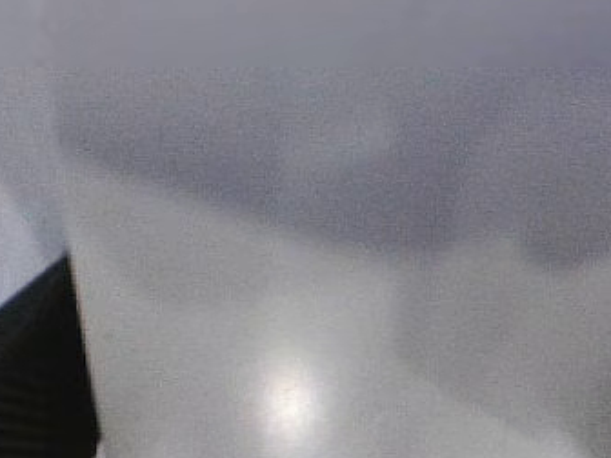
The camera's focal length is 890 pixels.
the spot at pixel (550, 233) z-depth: 3.4 in.
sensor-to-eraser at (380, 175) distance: 3.3 in.
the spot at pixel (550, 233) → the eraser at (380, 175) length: 0.7 in.
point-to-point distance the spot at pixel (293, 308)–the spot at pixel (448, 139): 1.0 in.
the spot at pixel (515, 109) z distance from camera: 3.2 in.
